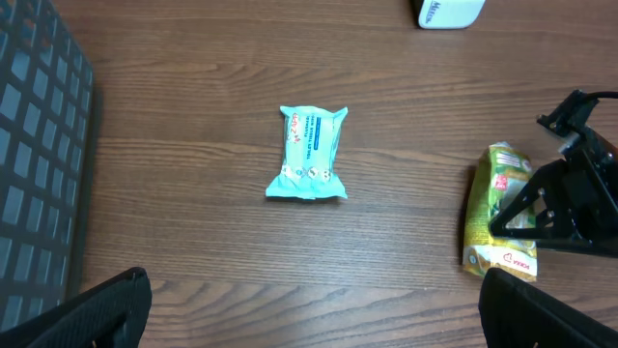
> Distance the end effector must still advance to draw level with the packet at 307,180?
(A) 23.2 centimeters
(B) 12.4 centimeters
A
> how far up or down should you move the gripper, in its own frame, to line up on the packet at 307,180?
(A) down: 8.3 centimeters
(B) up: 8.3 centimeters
A
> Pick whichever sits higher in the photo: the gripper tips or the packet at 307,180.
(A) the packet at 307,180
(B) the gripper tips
A
